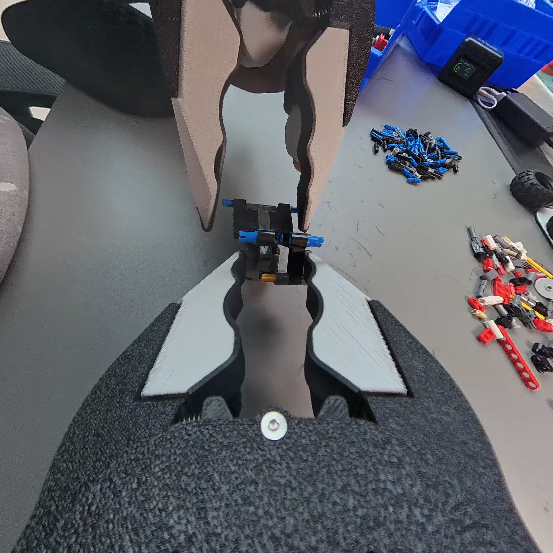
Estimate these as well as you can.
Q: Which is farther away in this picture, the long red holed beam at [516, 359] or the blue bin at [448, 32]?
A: the blue bin
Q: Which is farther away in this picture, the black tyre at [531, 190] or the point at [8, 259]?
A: the black tyre at [531, 190]
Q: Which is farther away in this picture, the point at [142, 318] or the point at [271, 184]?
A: the point at [271, 184]
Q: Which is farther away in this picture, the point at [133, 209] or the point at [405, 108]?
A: the point at [405, 108]
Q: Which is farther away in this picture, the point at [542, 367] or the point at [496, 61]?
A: the point at [496, 61]
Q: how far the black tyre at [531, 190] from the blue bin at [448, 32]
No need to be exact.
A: 0.33 m
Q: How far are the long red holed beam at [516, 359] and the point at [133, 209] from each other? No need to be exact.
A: 0.34 m
